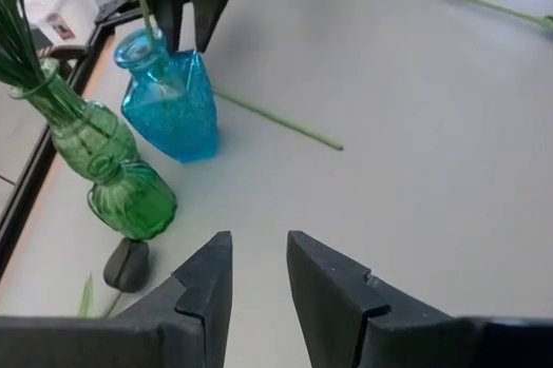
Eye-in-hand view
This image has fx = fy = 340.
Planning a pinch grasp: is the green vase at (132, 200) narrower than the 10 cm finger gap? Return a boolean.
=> true
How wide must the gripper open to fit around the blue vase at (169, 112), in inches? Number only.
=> 3.2
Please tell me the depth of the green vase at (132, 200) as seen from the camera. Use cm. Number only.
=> 29.8
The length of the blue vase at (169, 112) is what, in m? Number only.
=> 0.123
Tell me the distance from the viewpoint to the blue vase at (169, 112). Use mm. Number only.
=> 300
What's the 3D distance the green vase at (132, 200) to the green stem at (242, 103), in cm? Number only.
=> 17.3
